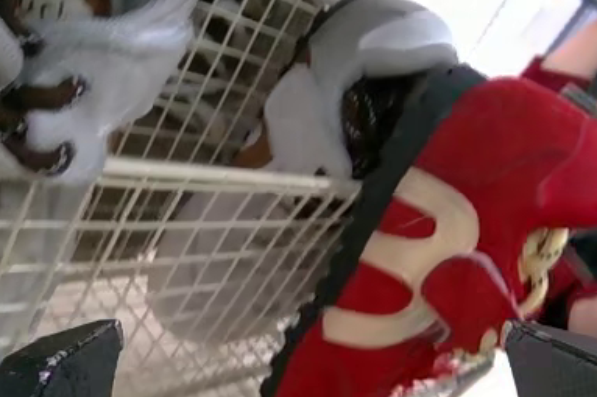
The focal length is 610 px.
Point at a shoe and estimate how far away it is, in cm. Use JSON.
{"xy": [493, 167], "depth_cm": 18.6}
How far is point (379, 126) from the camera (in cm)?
20.5
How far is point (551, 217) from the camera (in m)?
0.18
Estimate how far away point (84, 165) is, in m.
0.12
